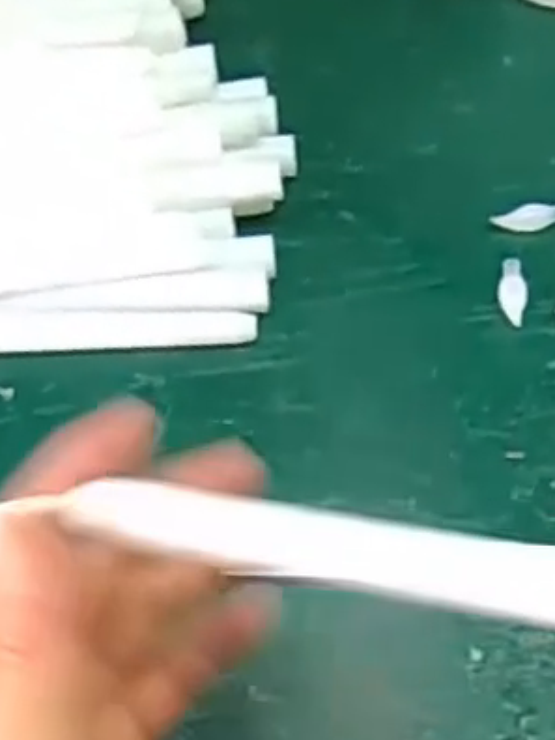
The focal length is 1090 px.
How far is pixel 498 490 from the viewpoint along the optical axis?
1.295 ft

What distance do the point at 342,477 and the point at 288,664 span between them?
0.244ft

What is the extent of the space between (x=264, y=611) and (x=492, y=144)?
0.278 metres

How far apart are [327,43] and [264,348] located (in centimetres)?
17.6

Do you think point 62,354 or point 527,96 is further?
point 527,96

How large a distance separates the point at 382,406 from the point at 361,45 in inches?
7.88

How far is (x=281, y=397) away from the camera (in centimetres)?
42.6

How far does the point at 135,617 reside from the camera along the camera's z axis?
264mm

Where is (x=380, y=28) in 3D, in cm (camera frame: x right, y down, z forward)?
(5.0, -16.1, 54.1)

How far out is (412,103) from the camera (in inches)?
20.10

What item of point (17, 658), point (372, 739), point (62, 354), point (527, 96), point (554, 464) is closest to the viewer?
point (17, 658)

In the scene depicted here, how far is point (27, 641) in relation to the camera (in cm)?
22.3

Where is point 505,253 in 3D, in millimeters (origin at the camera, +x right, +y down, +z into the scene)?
(94, -48, 454)

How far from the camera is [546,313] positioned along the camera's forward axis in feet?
1.426

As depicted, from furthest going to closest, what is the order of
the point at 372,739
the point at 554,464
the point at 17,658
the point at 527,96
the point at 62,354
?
the point at 527,96, the point at 62,354, the point at 554,464, the point at 372,739, the point at 17,658

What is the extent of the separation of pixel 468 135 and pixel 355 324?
112 millimetres

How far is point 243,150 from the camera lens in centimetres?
47.1

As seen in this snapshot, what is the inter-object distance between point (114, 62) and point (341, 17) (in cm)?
13.3

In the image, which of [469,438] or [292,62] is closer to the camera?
[469,438]

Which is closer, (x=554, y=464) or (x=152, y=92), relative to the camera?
(x=554, y=464)

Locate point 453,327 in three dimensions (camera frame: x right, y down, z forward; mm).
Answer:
(71, -16, 439)

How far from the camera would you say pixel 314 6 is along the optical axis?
550mm

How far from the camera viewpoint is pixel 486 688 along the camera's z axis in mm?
354
